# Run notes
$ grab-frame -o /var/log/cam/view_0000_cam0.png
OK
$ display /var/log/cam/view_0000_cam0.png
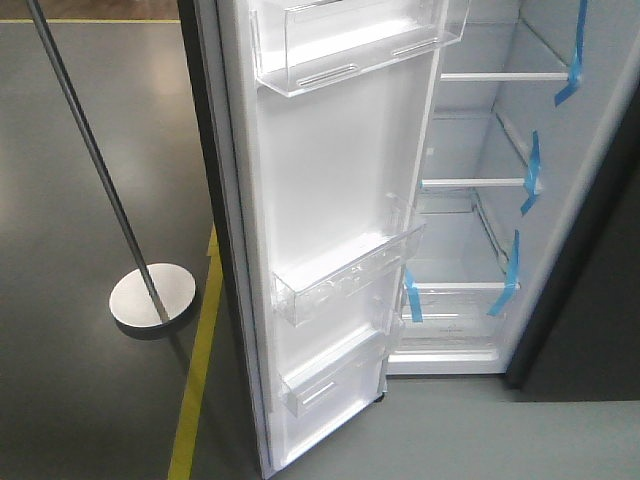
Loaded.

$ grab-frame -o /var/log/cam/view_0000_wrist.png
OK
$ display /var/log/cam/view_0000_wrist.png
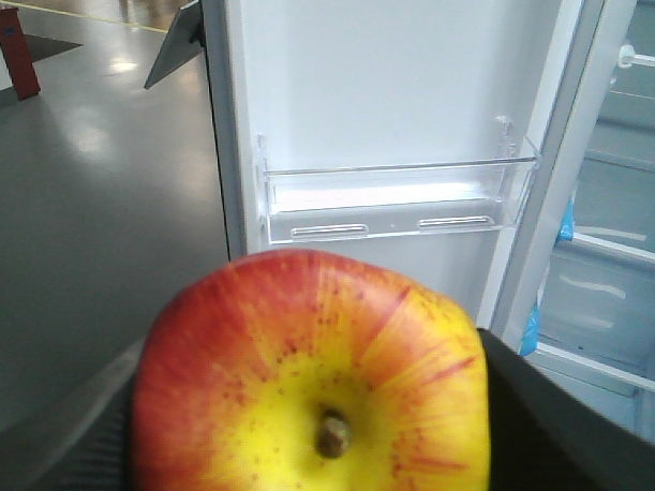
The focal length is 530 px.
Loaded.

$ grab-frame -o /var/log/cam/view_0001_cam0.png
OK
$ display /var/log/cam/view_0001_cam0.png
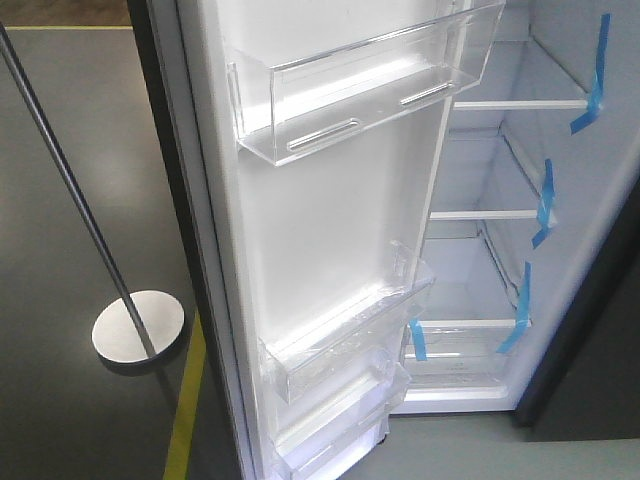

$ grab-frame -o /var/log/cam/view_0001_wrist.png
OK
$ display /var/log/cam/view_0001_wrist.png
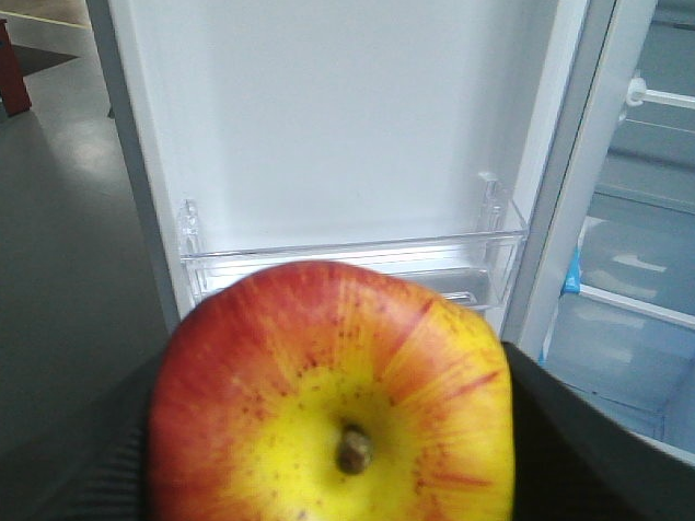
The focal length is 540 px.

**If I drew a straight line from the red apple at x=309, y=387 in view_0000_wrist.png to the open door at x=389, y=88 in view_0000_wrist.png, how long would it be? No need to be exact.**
Somewhere around 50 cm.

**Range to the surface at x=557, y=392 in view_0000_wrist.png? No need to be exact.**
Roughly 9 cm from the viewpoint.

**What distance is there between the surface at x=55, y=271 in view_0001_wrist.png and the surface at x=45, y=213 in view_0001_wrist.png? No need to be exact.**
Best guess: 51 cm.

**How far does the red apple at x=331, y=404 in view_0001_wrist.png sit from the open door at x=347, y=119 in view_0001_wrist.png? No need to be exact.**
That's roughly 39 cm.

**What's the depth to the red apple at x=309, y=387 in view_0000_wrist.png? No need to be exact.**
I'd estimate 9 cm.

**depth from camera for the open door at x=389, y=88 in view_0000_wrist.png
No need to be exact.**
55 cm or so.

